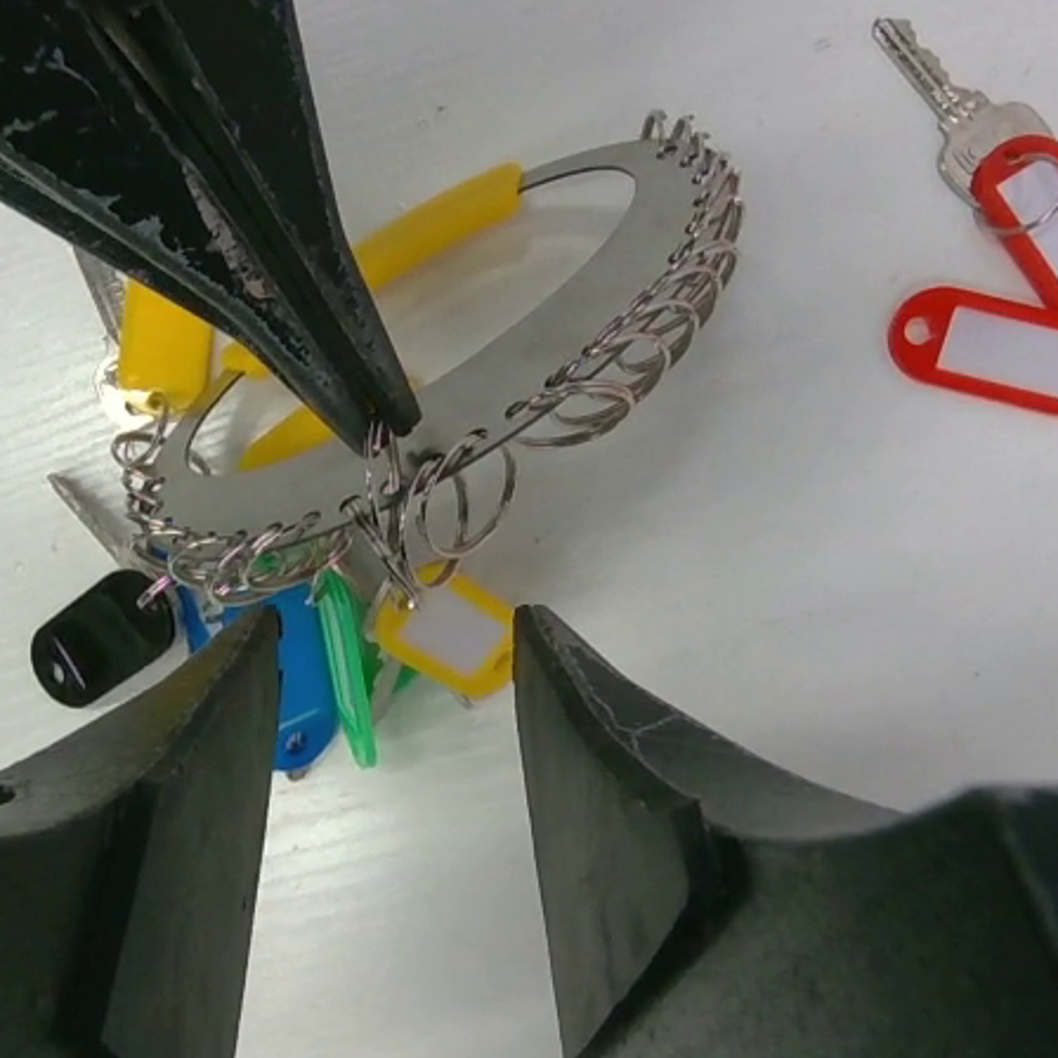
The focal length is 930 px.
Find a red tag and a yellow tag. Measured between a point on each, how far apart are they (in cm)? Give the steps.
Red tag: at (971, 343), depth ≈ 20.4 cm
Yellow tag: at (452, 638), depth ≈ 19.5 cm
Gap across the image ≈ 13.3 cm
Depth gap = 20.4 − 19.5 = 0.9 cm
Total distance = √(gap across the image² + depth gap²) = √(13.3² + 0.9²) = 13.3 cm
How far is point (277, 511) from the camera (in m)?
0.165
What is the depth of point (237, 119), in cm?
10.2
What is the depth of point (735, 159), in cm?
21.4
